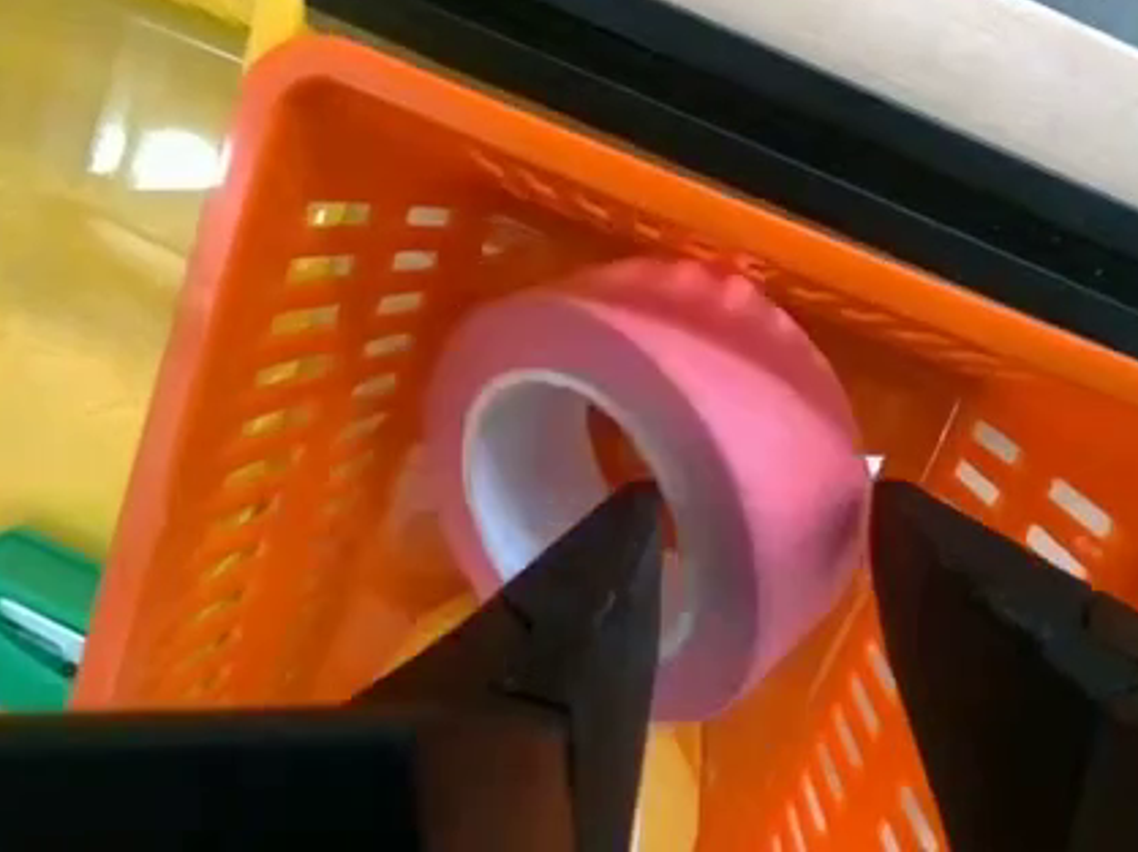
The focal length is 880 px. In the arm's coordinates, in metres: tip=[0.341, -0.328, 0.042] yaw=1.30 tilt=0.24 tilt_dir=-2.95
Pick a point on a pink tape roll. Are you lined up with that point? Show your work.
Pink tape roll: at (665, 477)
Where the gripper would land: (781, 513)
Error right in the picture ≈ -0.014 m
Error up in the picture ≈ 0.005 m
Picture right, in the arm's axes = (cos(yaw), sin(yaw)) = (cos(1.30), sin(1.30)) = (0.267, 0.964)
Picture up, in the arm's axes = (-sin(yaw), cos(yaw)) = (-0.964, 0.267)
Move = error right * picture right + error up * picture up = -0.014 * (0.267, 0.964) + 0.005 * (-0.964, 0.267) = (-0.009, -0.012) m
New position = tip + move = (0.341, -0.328) + (-0.009, -0.012) = (0.332, -0.340) m
Length of the move = sqrt((-0.009)^2 + (-0.012)^2) = 0.015 m
Lined up (within 0.02 m)? 0.015 < 0.02, so yes
